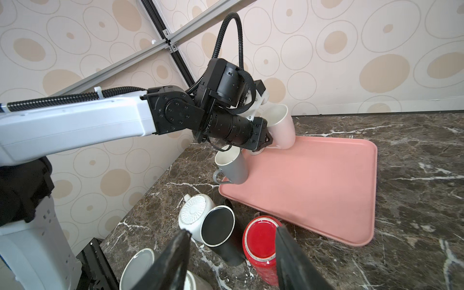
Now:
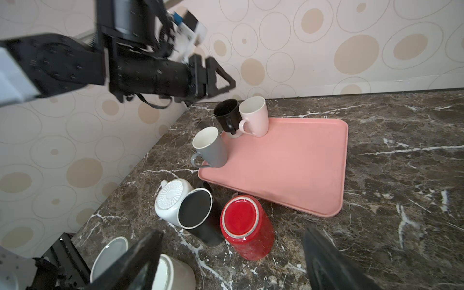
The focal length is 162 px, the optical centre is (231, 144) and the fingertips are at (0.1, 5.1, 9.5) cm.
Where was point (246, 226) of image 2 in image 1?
[269, 249]
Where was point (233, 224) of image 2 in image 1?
[255, 245]
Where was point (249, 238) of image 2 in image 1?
[272, 262]
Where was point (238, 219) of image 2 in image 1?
[260, 241]
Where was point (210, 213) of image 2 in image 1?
[232, 232]
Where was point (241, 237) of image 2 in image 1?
[264, 260]
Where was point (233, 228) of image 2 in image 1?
[256, 250]
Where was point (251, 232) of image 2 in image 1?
[274, 256]
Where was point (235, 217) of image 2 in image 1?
[257, 238]
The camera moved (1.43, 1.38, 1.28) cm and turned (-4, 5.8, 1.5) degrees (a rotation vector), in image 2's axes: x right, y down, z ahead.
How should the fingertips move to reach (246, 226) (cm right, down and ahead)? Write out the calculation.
In image 1: (269, 249)
Lens distortion: small
With the camera's turn undone = (269, 249) rotated by (4, -5.8, -1.5) degrees = (253, 231)
Disparity in x = 253 - 246 = 7 px, too small to triangulate
Depth ≈ 27.4 cm
Right of the camera ≈ 2.6 cm
Down from the camera ≈ 12.9 cm
From the fingertips = (right, down, depth) - fingertips = (2.6, 12.9, 27.4) - (0.1, 5.1, 9.5) = (2.5, 7.8, 17.9) cm
Between the fingers? no
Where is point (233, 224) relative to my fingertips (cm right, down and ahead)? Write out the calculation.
In image 1: (255, 245)
Lens distortion: small
With the camera's turn undone = (255, 245) rotated by (4, -5.8, -1.5) degrees = (240, 229)
Disparity in x = 240 - 233 = 7 px, too small to triangulate
Depth ≈ 28.5 cm
Right of the camera ≈ 0.4 cm
Down from the camera ≈ 13.1 cm
From the fingertips = (right, down, depth) - fingertips = (0.4, 13.1, 28.5) - (0.1, 5.1, 9.5) = (0.3, 8.0, 19.0) cm
Between the fingers? no
